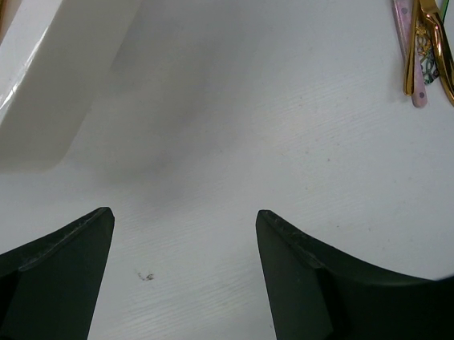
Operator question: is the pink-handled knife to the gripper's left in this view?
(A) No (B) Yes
A
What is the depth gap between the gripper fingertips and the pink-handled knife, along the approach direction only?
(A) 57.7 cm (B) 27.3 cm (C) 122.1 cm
B
